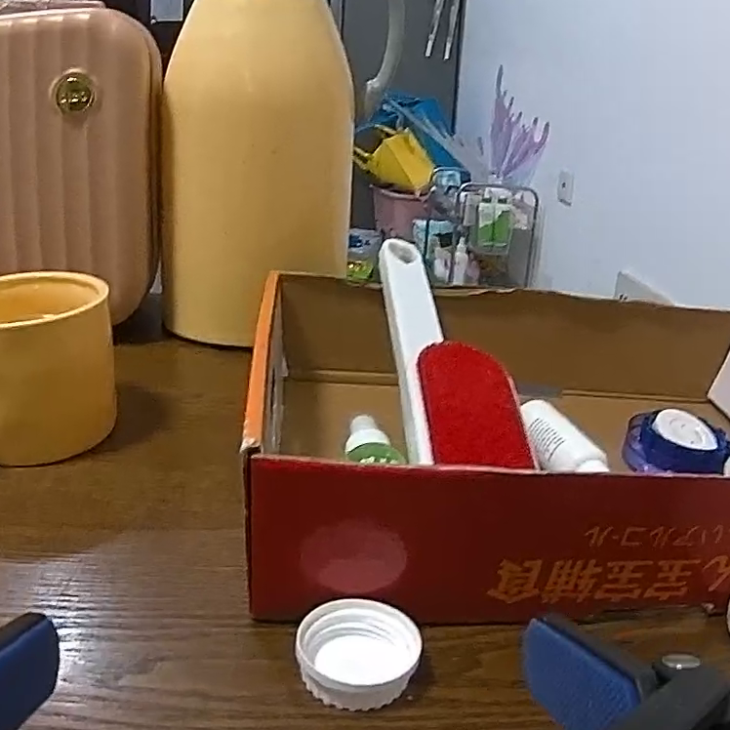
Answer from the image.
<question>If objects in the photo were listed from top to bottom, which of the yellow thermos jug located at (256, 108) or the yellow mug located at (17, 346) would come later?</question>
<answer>The yellow mug.</answer>
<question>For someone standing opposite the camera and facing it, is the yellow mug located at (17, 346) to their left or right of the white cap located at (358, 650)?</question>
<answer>Right.</answer>
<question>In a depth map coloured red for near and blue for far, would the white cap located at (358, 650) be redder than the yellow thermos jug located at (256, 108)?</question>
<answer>Yes.</answer>
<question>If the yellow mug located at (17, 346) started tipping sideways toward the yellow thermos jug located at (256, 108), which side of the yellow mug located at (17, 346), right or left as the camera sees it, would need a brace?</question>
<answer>Right.</answer>
